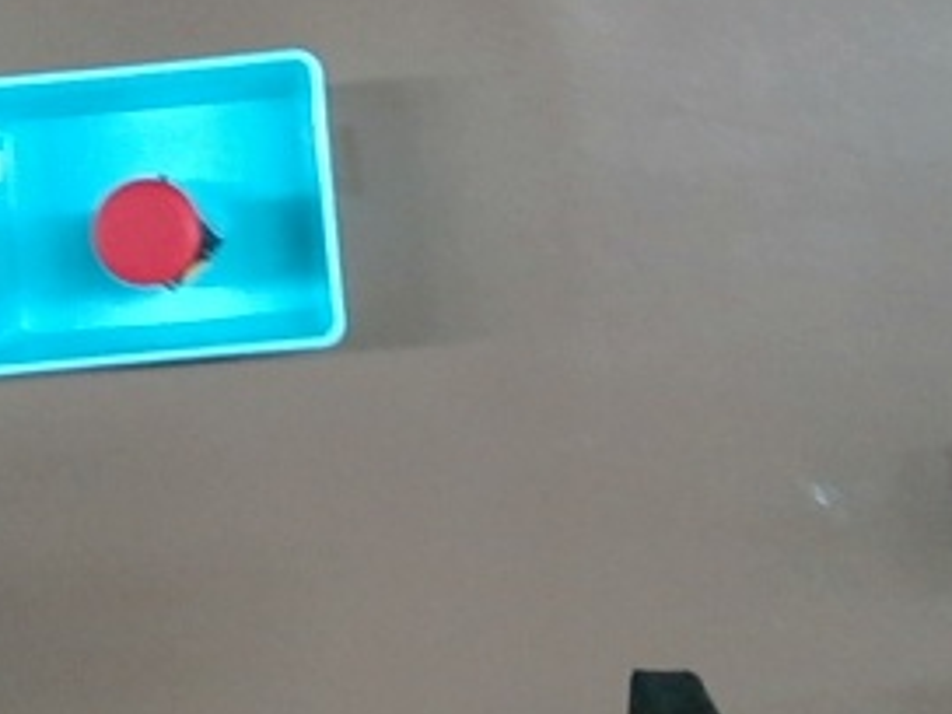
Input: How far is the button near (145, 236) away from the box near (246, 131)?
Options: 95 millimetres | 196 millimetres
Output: 95 millimetres
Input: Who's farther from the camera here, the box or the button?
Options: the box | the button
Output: the box
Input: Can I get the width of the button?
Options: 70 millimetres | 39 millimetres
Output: 39 millimetres
